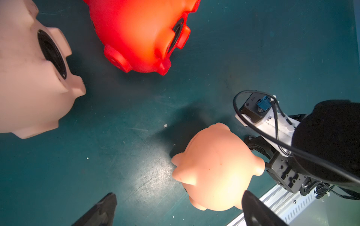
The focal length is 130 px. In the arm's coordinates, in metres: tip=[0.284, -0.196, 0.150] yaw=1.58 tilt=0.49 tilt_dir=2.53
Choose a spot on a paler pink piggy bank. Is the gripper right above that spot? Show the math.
Paler pink piggy bank: at (29, 82)
Where the gripper would land: (156, 141)
Error right in the picture: about -0.108 m
Error up in the picture: about 0.076 m
Picture right, in the arm's axes = (cos(yaw), sin(yaw)) = (cos(1.58), sin(1.58)) = (-0.009, 1.000)
Picture up, in the arm's axes = (-sin(yaw), cos(yaw)) = (-1.000, -0.009)
Move = error right * picture right + error up * picture up = -0.108 * (-0.009, 1.000) + 0.076 * (-1.000, -0.009) = (-0.075, -0.109) m
Goal = tip + move = (0.284, -0.196) + (-0.075, -0.109) = (0.209, -0.305) m
Length of the move = sqrt((-0.075)^2 + (-0.109)^2) = 0.132 m
Lined up (within 0.02 m)? 0.132 >= 0.02, so no
